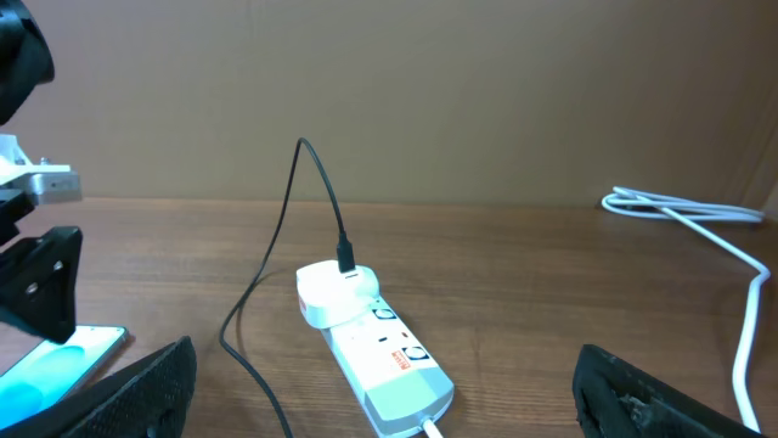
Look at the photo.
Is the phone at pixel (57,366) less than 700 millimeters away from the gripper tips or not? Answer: yes
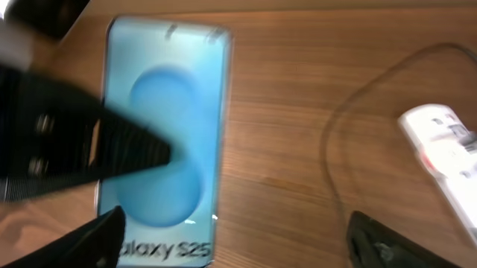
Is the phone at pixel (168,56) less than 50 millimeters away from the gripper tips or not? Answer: no
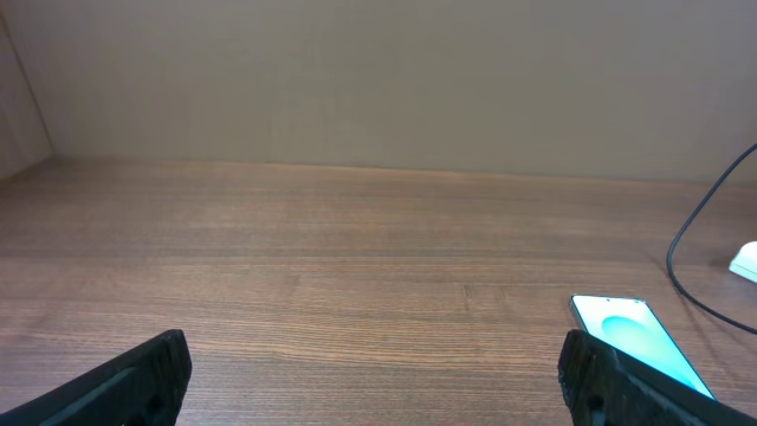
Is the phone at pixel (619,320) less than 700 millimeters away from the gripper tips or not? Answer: yes
